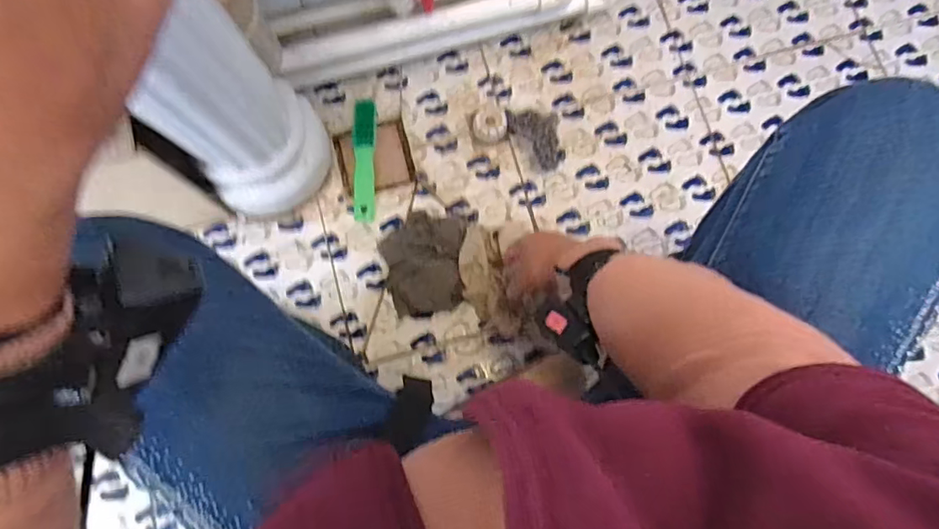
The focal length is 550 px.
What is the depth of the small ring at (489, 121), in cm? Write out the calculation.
Edges: (489, 104), (489, 144)
Physical size across the view ≈ 6.1 cm
Size in pixels = 144 - 104 = 40 px
Depth = focal length · physical size / size in pixels = 550 · 6.1 / 40 = 83.9 cm
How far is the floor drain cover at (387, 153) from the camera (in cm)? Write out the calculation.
Edges: (338, 165), (410, 147)
Physical size across the view ≈ 11.4 cm
Size in pixels = √((410 - 338)² + (165 - 147)²) = 74 px
Depth = focal length · physical size / size in pixels = 550 · 11.4 / 74 = 84.7 cm
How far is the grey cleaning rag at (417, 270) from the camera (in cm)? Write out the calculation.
Edges: (422, 210), (422, 317)
Physical size across the view ≈ 15.1 cm
Size in pixels = 317 - 210 = 107 px
Depth = focal length · physical size / size in pixels = 550 · 15.1 / 107 = 77.6 cm
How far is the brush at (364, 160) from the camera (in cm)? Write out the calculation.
Edges: (364, 99), (364, 222)
Physical size across the view ≈ 18.6 cm
Size in pixels = 222 - 99 = 123 px
Depth = focal length · physical size / size in pixels = 550 · 18.6 / 123 = 83.2 cm
